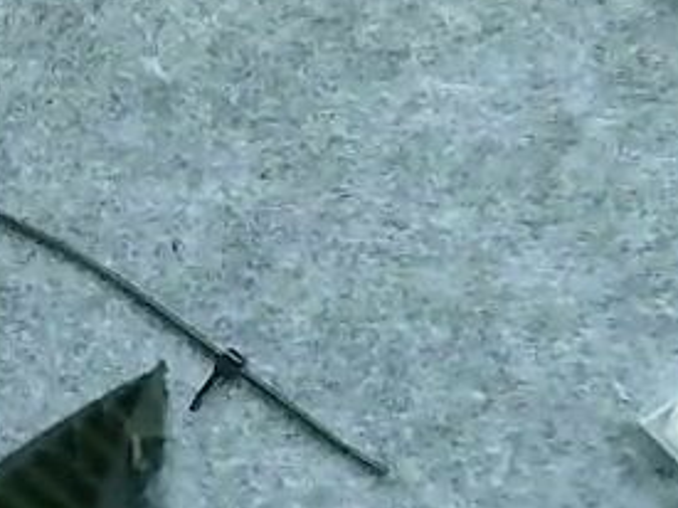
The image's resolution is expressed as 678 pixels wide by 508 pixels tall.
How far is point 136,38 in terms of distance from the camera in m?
0.206

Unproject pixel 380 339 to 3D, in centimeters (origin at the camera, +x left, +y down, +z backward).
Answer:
(-0.7, 1.5, -20.3)

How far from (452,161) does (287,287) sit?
37 mm

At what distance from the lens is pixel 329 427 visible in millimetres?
206

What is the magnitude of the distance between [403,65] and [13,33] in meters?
0.075

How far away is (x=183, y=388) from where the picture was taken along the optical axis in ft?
0.689

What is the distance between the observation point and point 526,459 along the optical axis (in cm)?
20.1

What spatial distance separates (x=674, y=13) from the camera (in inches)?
7.52

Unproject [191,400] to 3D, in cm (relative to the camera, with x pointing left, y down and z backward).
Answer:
(2.8, 2.8, -21.0)

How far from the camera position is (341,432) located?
206 millimetres

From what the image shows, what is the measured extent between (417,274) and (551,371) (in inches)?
1.10

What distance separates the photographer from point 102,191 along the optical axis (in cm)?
20.9

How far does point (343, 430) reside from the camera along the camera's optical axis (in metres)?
0.206

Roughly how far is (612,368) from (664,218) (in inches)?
1.05

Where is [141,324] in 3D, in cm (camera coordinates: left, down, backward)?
(3.8, 1.3, -21.0)

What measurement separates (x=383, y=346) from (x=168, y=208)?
0.155ft

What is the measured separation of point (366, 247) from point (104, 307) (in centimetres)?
5.2

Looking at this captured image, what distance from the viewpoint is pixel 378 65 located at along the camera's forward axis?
0.654 feet
